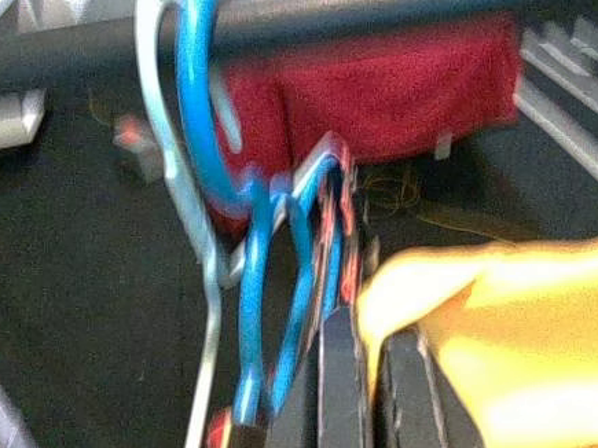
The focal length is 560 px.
Which of the spot at (433, 342) and the spot at (301, 423) is at the greater distance from the camera? Answer: The spot at (433, 342).
Checking: how far is the spot at (462, 351) from my camera right now? Roughly is fine. Answer: About 10 centimetres.
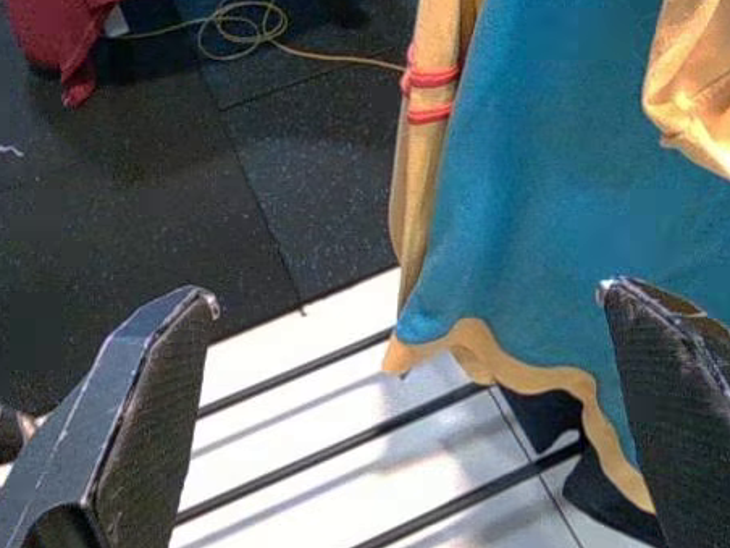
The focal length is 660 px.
Which of the spot at (469, 282) and the spot at (293, 175) is at the greater distance from the camera? Answer: The spot at (293, 175).
Checking: how far is the spot at (700, 157) from my camera right now? Roughly is fine. Answer: About 24 centimetres.
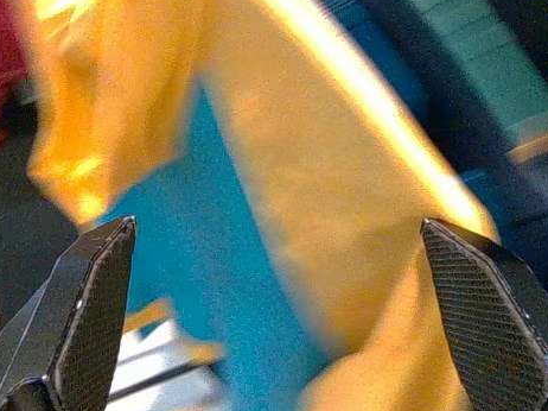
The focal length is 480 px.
Which of the spot at (336, 267) and the spot at (355, 181) is at the greater distance from the camera? Answer: The spot at (336, 267).
Checking: how far is the spot at (23, 394) from my camera right now? Roughly is fine. Answer: About 6 centimetres.
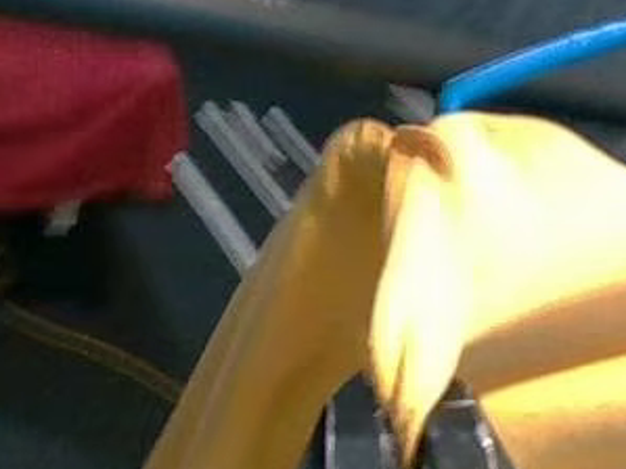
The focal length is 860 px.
Checking: how far is the spot at (444, 187) from my camera right now? Roughly is fine. Answer: About 13 centimetres.
